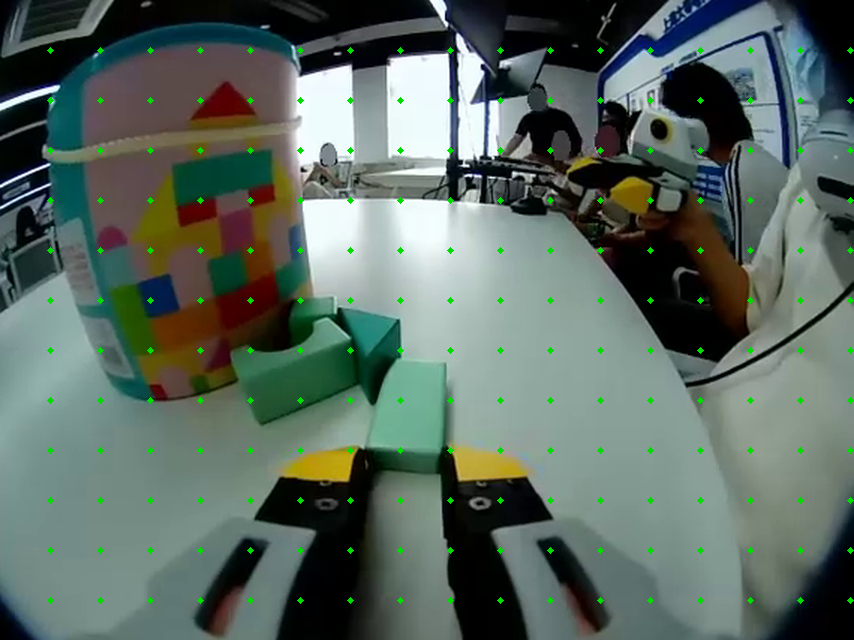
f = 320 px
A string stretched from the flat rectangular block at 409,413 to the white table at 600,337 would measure 7 inches.
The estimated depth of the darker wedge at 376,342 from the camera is 6 inches.
